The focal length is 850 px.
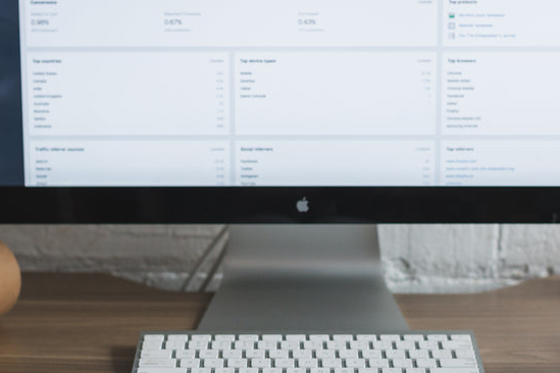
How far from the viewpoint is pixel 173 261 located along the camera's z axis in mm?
1080

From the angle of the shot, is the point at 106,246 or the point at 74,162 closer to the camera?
the point at 74,162

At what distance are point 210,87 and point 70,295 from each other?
30 centimetres

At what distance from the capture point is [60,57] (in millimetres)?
782

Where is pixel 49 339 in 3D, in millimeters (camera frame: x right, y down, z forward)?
(-212, 141, 785)

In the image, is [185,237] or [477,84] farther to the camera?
[185,237]

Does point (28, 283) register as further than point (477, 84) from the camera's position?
Yes

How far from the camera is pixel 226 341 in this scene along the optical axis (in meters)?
0.70

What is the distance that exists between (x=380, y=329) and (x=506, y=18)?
30 centimetres

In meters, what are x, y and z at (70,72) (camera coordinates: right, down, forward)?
(-0.19, -0.10, 0.78)

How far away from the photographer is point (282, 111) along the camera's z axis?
30.9 inches

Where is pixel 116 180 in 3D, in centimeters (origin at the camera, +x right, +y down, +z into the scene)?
(-15, 0, 80)

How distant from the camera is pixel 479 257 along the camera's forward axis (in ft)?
3.49

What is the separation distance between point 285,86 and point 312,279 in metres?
0.21

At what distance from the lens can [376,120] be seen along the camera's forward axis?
784 mm

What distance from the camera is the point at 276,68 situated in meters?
0.78

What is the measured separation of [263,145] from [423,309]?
0.24 m

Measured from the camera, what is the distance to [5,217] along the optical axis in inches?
31.7

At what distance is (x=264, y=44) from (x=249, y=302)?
245 millimetres

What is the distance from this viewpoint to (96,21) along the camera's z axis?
2.55 ft

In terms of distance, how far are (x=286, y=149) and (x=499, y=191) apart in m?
0.20
